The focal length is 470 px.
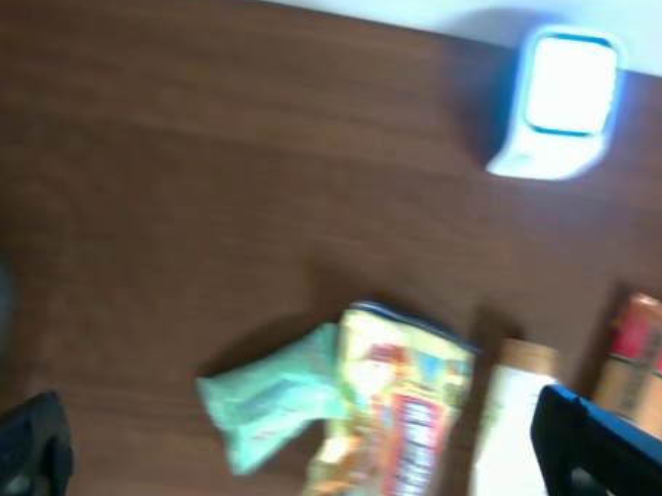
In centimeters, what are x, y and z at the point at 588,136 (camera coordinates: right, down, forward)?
(23.4, -10.2, 44.1)

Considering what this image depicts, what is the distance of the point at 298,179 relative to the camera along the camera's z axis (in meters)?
0.461

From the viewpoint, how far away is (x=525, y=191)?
49.8 centimetres

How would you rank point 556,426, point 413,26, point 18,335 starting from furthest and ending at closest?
1. point 413,26
2. point 18,335
3. point 556,426

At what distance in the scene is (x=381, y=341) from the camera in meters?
0.403

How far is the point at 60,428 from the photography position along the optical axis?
3.60 inches

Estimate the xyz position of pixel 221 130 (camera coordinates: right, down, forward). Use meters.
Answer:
(-0.107, -0.115, 0.456)

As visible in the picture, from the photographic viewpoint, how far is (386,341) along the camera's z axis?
1.324 feet

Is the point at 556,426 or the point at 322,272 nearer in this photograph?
the point at 556,426

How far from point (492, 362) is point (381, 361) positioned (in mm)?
134

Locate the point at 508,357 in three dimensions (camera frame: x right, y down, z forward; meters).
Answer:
(0.163, 0.101, 0.445)

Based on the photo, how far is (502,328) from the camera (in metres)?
0.475

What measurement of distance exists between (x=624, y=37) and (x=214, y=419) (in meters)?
0.538

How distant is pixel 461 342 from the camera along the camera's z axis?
0.466 metres

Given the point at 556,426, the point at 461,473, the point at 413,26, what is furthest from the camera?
the point at 413,26

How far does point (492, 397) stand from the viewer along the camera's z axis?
436 mm

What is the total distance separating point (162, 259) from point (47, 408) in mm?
361

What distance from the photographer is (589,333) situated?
1.603 ft

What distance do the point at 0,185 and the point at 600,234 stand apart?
593mm

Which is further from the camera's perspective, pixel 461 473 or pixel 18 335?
pixel 461 473

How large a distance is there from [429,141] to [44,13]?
402 mm

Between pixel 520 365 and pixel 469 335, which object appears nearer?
pixel 520 365

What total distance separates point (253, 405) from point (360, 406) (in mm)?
90
